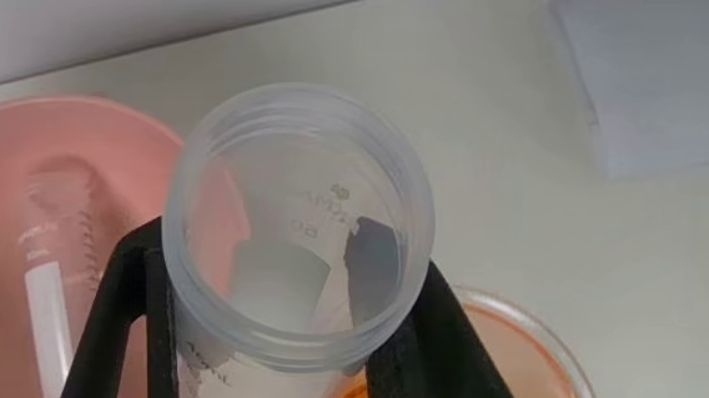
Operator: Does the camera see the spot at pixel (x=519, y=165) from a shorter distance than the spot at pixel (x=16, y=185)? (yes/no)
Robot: no
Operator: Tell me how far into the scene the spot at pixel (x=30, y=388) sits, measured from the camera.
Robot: around 309 mm
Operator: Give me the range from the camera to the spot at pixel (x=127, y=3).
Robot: around 352 mm
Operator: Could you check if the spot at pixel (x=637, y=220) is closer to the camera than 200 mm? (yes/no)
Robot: no
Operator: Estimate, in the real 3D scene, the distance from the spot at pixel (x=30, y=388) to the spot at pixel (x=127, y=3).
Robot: around 173 mm
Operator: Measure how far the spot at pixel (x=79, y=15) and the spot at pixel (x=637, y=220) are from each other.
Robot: around 249 mm
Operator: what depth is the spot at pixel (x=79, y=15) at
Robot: around 349 mm
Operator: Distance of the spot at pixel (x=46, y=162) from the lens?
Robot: around 308 mm
